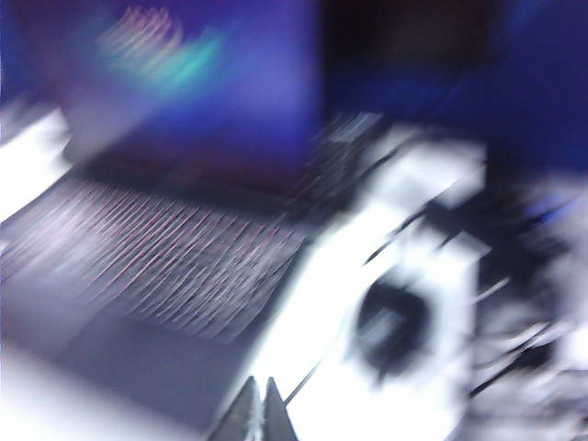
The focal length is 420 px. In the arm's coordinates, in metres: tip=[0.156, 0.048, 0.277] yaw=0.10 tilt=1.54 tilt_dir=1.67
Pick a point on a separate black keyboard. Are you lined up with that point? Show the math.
Separate black keyboard: pixel (182, 266)
Where the gripper would land, going straight down: below the image
Error right in the image ≈ -0.125 m
Error up in the image ≈ 0.262 m
Image right, in the arm's axes = (cos(yaw), sin(yaw)) = (cos(0.10), sin(0.10)) = (0.995, 0.100)
Image up, in the arm's axes = (-sin(yaw), cos(yaw)) = (-0.100, 0.995)
Move = error right × image right + error up × image up = -0.125 × (0.995, 0.100) + 0.262 × (-0.100, 0.995) = (-0.151, 0.248) m
New position = tip + move = (0.156, 0.048) + (-0.151, 0.248) = (0.005, 0.296) m
Length of the move = √((-0.151)² + 0.248²) = 0.290 m
Lined up (within 0.02 m)? 0.290 ≥ 0.02, so no
